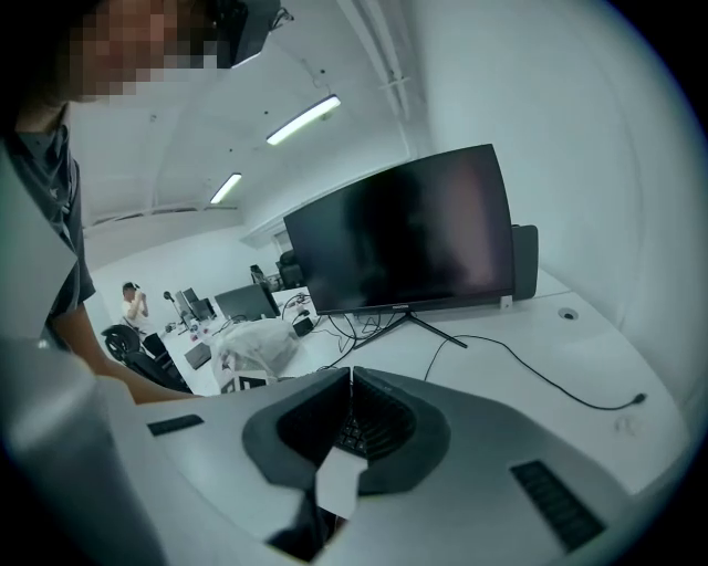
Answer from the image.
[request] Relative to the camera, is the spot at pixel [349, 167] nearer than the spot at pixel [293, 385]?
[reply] No
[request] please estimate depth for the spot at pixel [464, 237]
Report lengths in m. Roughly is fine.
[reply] 0.34 m
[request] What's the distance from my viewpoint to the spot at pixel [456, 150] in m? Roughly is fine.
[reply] 0.28 m
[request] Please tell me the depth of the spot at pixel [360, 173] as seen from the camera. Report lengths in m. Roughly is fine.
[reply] 2.72 m
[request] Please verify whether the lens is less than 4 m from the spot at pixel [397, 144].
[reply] Yes
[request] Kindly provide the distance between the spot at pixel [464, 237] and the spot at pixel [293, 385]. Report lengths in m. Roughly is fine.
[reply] 0.43 m
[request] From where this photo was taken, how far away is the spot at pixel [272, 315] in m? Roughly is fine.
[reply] 0.95 m
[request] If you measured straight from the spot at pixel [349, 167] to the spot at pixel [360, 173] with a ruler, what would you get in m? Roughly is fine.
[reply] 0.26 m
